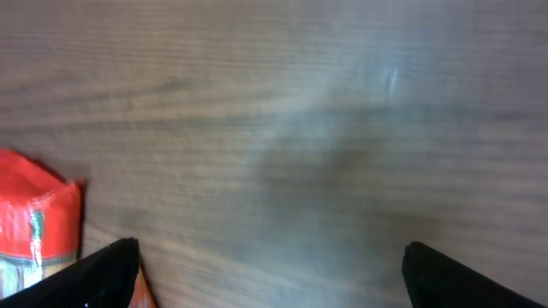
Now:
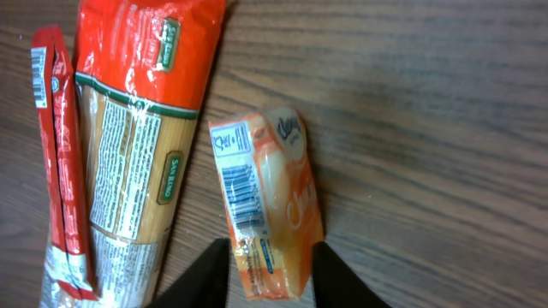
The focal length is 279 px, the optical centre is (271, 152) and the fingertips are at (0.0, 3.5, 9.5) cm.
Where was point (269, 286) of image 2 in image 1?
out of view
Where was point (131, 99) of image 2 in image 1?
[17, 260]
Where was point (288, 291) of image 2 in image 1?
out of view
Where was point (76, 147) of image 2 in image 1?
out of view
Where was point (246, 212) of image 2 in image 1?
out of view
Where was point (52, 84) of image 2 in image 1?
out of view
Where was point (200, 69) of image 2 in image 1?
[67, 231]
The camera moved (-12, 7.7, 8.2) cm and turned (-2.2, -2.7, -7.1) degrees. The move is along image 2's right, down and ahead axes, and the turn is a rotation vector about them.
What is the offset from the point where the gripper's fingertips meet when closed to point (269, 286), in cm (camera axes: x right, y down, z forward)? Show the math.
In image 1: out of view, so can't triangulate
Depth by eye ≈ 10.7 cm
Right of the camera = (x - centre x) × depth / focal length = (269 - 271) × 10.7 / 279 = -0.1 cm
Down from the camera = (y - centre y) × depth / focal length = (286 - 152) × 10.7 / 279 = 5.1 cm
From the fingertips = (right, down, depth) - fingertips = (-0.1, 5.1, 10.7) - (0.0, 3.5, 9.5) = (-0.1, 1.6, 1.2) cm
Between the fingers? no
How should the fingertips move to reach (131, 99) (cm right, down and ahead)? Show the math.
In image 1: (17, 260)
Lens distortion: small
Without the rotation = (17, 260) rotated by (2.2, 2.7, 7.1) degrees = (33, 214)
Shift in y = 214 - 99 = 115 px
Pixels from centre = 214 - 152 = 62 px
Depth = (focal length × move down - pixels from centre × move ahead) / shift = (279 × 7.7 - 62 × 8.2) / 115 = (2148.3 - 508.4) / 115 = 1639.9 / 115 = 14.3 cm
Right of the camera = (x - centre x) × depth / focal length = (131 - 271) × 14.3 / 279 = -7.2 cm
Down from the camera = (y - centre y) × depth / focal length = (99 - 152) × 14.3 / 279 = -2.7 cm
From the fingertips = (right, down, depth) - fingertips = (-7.2, -2.7, 14.3) - (0.0, 3.5, 9.5) = (-7.2, -6.2, 4.8) cm
Between the fingers? no
